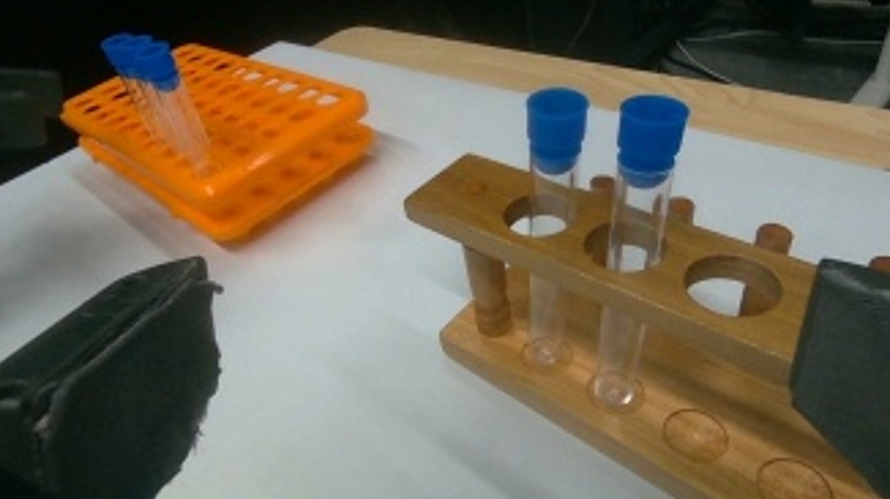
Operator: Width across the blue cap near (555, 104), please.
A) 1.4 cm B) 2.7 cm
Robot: A) 1.4 cm
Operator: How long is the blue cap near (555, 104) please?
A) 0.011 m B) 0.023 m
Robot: B) 0.023 m
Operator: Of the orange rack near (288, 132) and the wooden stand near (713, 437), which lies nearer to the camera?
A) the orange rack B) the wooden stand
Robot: B) the wooden stand
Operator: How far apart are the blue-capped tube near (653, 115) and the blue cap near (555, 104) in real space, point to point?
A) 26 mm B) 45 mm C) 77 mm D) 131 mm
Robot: A) 26 mm
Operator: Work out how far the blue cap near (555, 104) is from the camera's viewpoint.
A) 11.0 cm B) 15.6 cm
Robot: B) 15.6 cm
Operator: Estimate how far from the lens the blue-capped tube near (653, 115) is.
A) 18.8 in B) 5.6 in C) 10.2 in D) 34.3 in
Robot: B) 5.6 in
